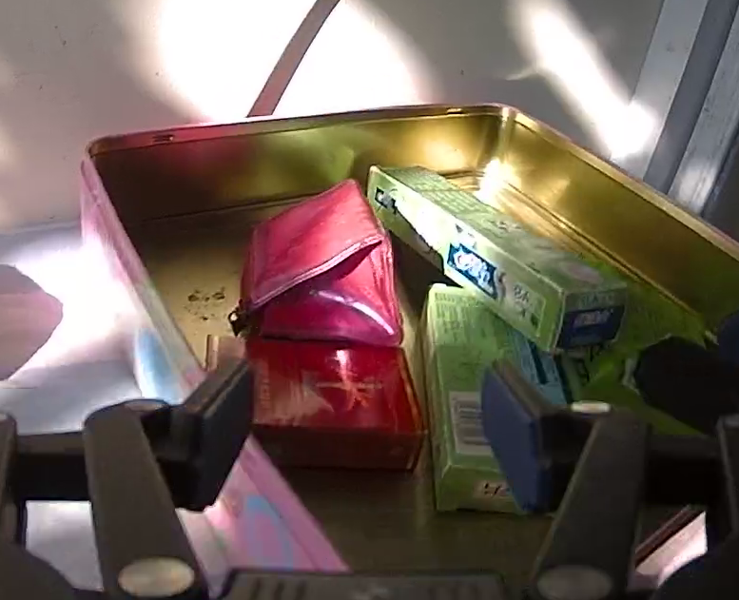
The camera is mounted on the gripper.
* **front-most of the point at (670, 130), the red box at (337, 402):** the red box at (337, 402)
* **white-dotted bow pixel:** not in view
* **depth at the point at (587, 371):** 30 cm
* **distance camera to the point at (204, 57):** 38 cm
* **tin pixel:** (289, 150)
